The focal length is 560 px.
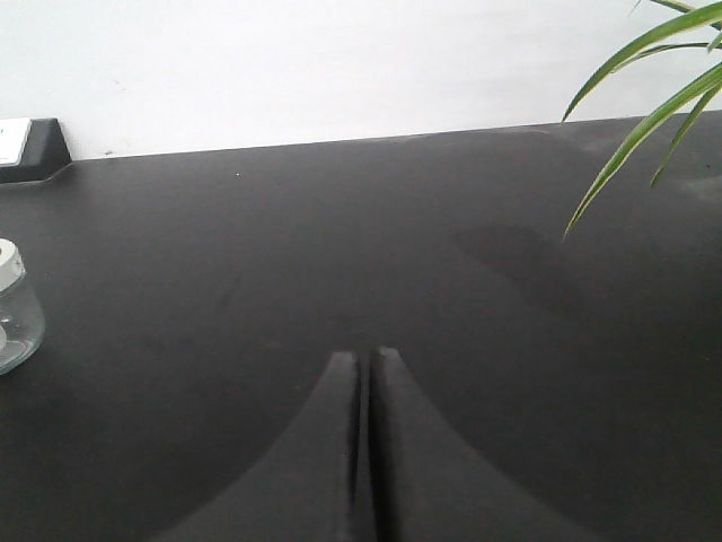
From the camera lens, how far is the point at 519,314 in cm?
42.7

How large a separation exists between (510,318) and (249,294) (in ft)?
0.714

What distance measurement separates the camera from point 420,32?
2.638ft

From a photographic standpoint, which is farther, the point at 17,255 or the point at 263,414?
the point at 17,255

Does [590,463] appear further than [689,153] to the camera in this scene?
No

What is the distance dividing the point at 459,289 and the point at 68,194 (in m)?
0.552

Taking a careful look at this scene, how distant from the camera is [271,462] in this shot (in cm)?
7.9

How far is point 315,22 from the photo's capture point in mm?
791

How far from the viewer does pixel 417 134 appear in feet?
2.853

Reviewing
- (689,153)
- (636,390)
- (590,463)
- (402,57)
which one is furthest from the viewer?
(402,57)

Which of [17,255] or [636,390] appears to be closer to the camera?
[636,390]

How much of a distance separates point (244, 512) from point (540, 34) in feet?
2.857

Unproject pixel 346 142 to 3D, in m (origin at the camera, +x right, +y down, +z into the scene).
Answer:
(-0.020, -0.169, 0.858)

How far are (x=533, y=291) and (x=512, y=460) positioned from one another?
0.577 ft

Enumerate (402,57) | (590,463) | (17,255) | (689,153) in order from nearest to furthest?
(590,463), (17,255), (689,153), (402,57)

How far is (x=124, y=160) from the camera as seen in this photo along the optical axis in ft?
2.813

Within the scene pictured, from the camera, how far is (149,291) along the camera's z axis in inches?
19.57

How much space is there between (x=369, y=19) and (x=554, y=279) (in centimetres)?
50.3

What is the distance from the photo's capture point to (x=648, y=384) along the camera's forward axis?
351mm

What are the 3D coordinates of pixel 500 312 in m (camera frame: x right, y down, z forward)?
(0.109, 0.046, 0.430)

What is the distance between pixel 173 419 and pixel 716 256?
456 millimetres

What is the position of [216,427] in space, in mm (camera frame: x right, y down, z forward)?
(-89, 108, 345)

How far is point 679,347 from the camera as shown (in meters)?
0.380
